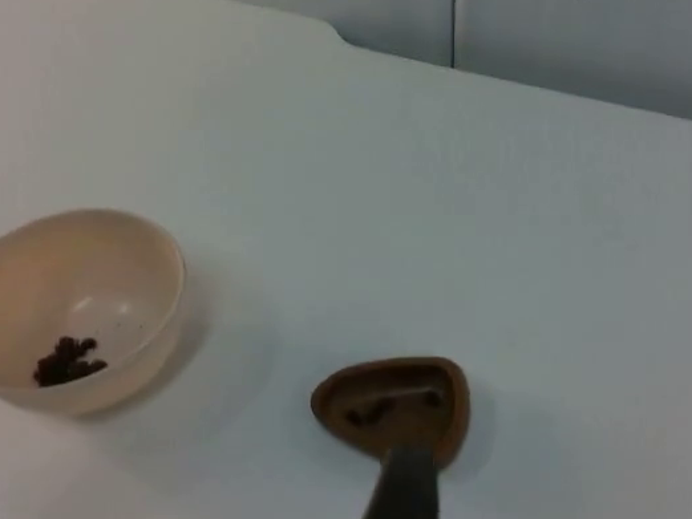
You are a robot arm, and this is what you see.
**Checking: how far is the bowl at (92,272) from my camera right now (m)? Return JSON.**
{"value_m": 0.563}

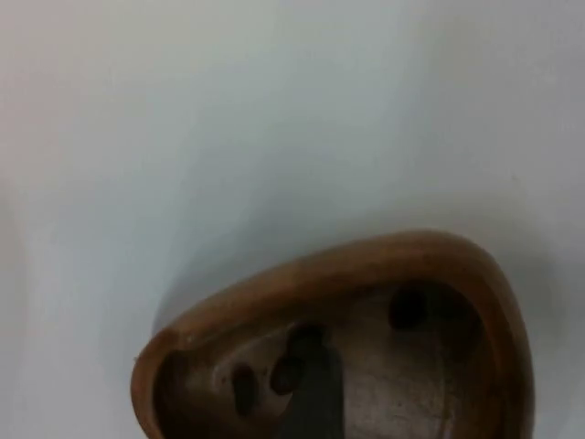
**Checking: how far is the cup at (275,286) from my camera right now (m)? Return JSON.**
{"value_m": 0.142}

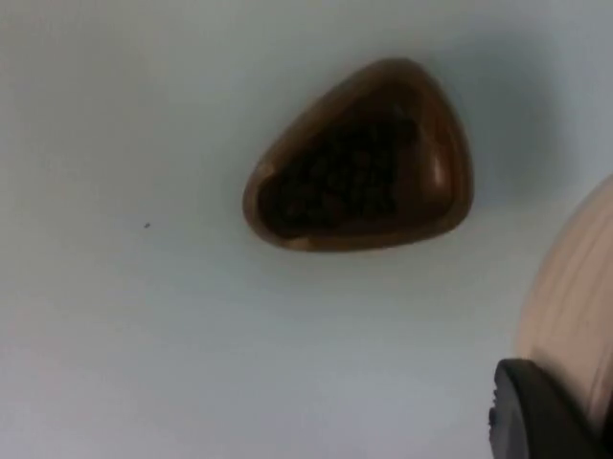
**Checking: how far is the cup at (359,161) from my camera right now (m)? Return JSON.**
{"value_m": 0.241}

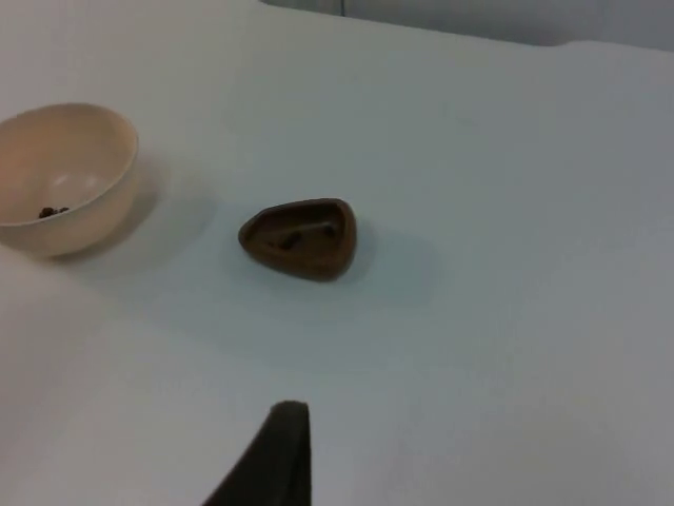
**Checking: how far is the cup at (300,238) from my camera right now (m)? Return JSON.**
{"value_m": 0.531}

